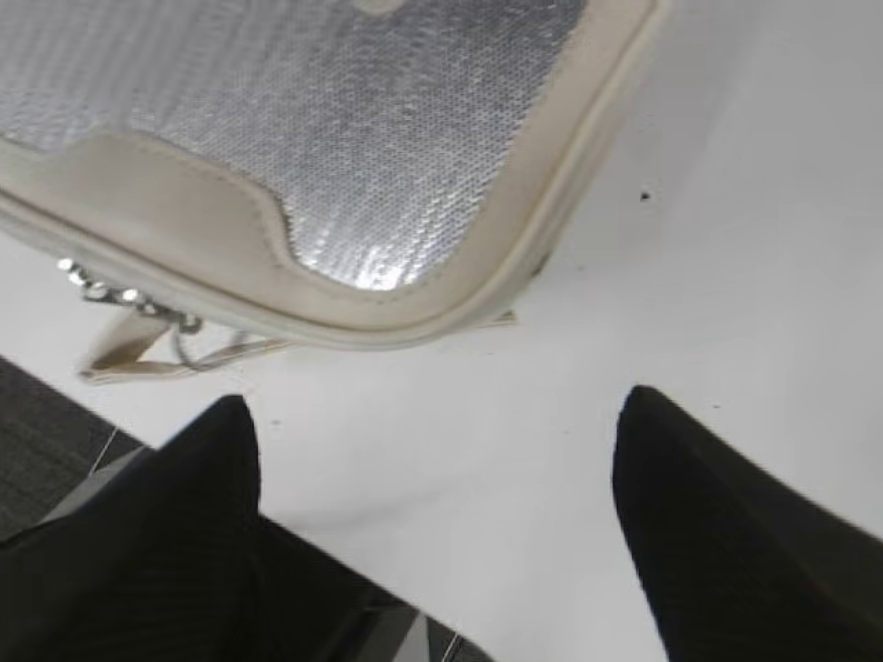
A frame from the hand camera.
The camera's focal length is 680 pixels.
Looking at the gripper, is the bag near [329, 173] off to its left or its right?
left
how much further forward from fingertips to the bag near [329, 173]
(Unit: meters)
0.055
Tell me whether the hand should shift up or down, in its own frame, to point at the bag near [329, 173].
up
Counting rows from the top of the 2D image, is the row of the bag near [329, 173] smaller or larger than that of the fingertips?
smaller
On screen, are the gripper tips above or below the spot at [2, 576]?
above
